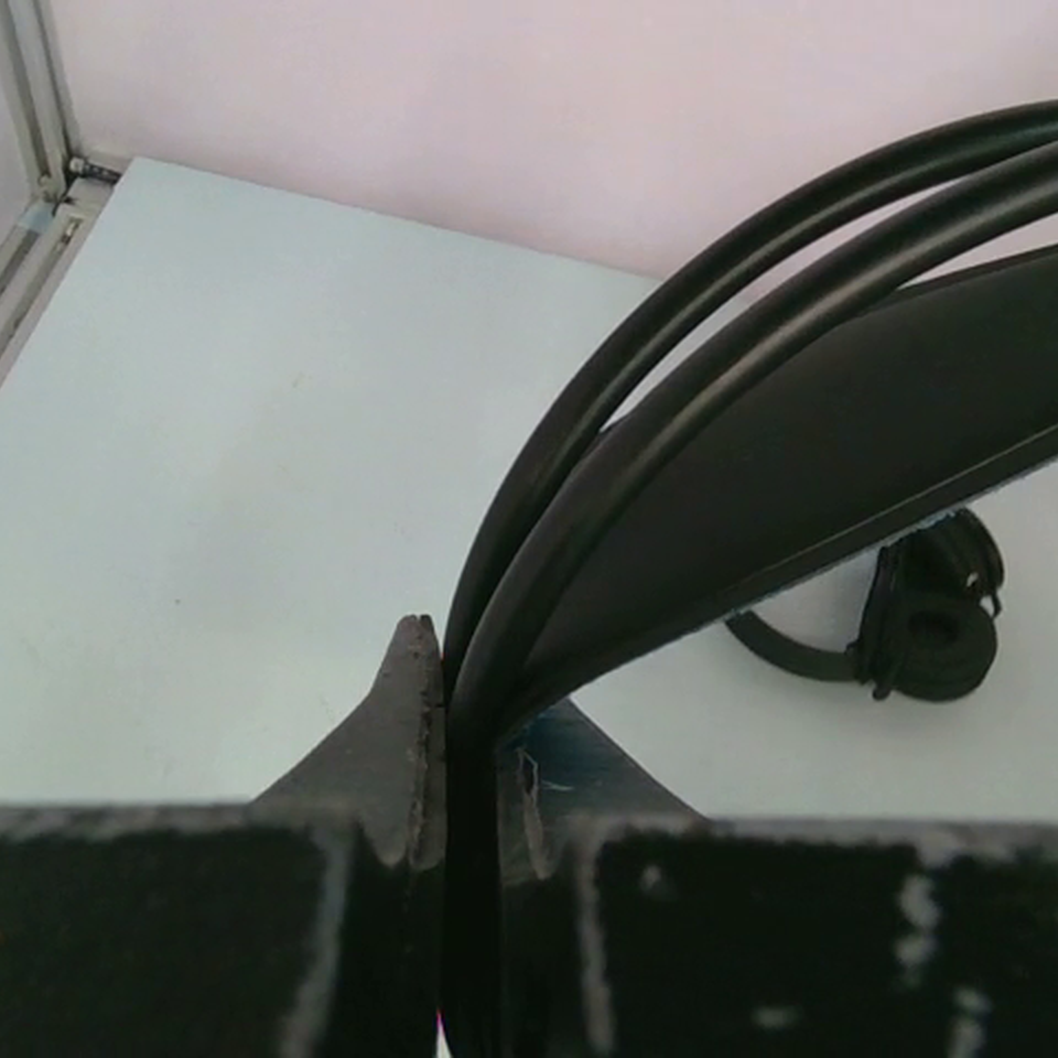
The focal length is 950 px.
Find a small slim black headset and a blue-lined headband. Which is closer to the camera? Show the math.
Small slim black headset: at (920, 629), depth: about 53.8 cm
Blue-lined headband: at (871, 419), depth: about 9.4 cm
Compare the depths: 9.4 < 53.8
Answer: blue-lined headband
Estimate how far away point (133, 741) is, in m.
0.461
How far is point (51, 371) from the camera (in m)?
0.569
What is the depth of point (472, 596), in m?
0.109
